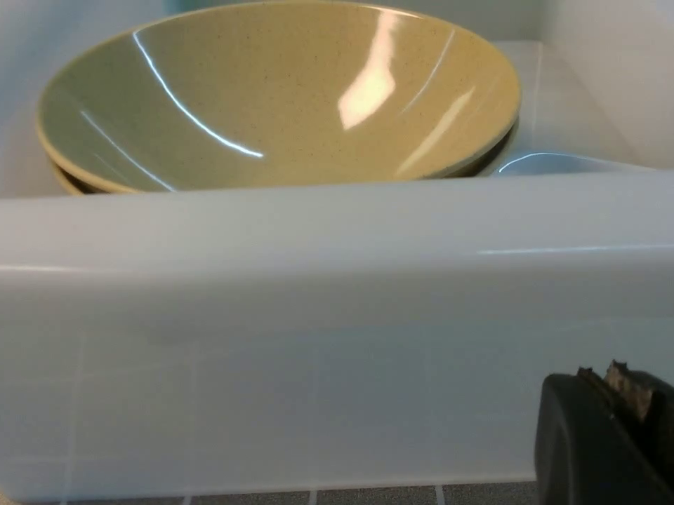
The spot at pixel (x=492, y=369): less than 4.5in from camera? No.
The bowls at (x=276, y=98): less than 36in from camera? Yes.
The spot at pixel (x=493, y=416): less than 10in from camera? Yes.
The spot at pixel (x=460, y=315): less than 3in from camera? No.
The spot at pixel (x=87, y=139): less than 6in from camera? No.
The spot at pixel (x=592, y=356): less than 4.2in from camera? No.
